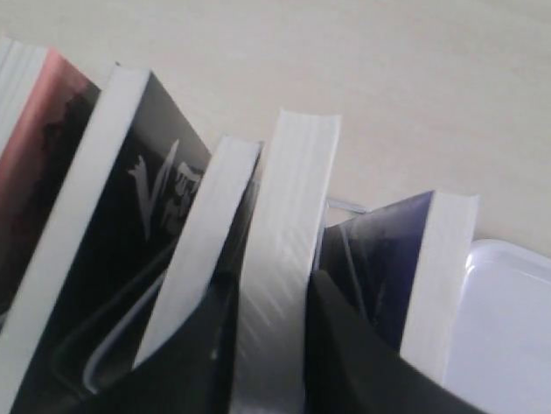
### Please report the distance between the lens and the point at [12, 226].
5.4 in

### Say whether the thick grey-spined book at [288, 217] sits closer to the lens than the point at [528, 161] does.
yes

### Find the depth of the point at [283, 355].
4.0 in

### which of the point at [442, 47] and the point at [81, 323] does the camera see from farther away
the point at [442, 47]

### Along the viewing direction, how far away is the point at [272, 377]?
4.0 in

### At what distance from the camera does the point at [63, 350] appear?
4.9 in

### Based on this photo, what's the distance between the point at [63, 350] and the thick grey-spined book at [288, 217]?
2.9 in

